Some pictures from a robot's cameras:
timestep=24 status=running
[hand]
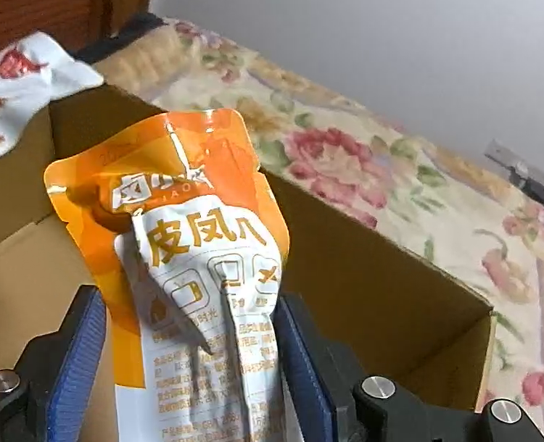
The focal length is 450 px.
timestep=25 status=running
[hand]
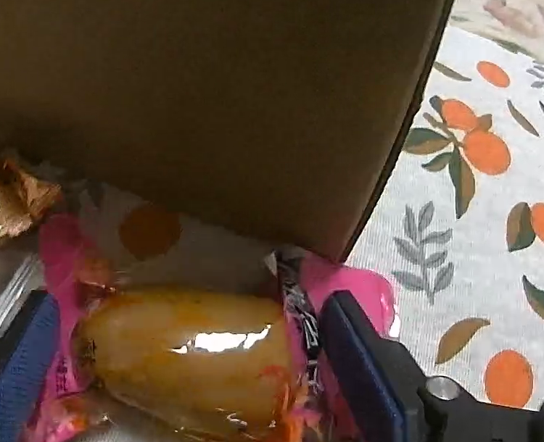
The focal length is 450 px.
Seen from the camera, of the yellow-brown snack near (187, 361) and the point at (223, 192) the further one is the point at (223, 192).
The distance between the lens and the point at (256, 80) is 8.6 centimetres.
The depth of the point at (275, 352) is 8.9 centimetres.
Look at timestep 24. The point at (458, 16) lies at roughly 151.5 centimetres from the camera.
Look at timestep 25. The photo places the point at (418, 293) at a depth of 13.8 centimetres.
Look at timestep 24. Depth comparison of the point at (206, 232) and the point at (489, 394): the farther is the point at (489, 394).
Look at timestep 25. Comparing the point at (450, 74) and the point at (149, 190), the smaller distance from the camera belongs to the point at (149, 190).
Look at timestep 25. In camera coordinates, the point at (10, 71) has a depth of 10.9 centimetres.
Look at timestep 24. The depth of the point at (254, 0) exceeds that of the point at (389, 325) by 158.2 centimetres.
